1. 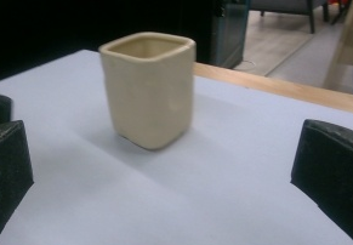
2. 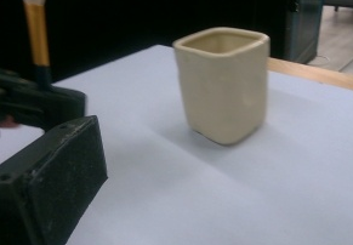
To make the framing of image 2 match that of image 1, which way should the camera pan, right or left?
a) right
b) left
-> a
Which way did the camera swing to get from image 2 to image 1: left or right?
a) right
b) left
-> a
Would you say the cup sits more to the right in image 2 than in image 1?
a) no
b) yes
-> b
